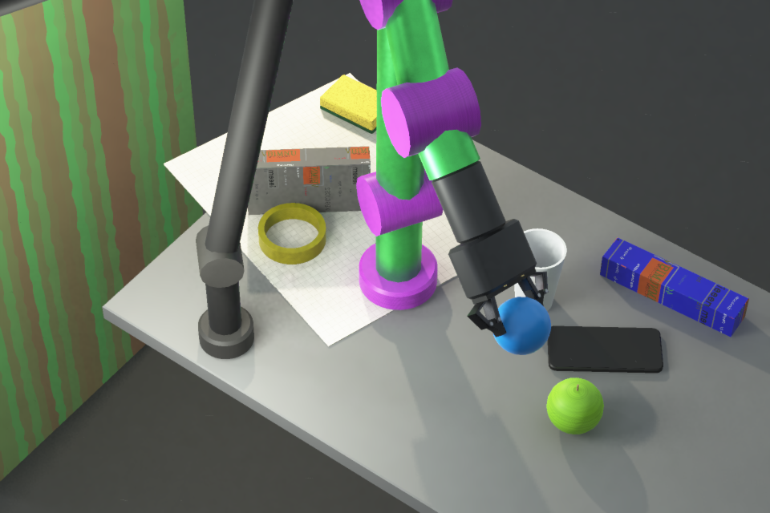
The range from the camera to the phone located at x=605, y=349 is 8 ft.
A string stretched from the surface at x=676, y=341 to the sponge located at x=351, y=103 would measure 2 ft.
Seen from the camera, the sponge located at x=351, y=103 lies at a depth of 9 ft.
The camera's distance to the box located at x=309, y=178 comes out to 9 ft.
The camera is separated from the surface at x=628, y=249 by 9 ft.
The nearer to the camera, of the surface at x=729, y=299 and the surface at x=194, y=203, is the surface at x=729, y=299.
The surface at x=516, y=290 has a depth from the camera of 8 ft.
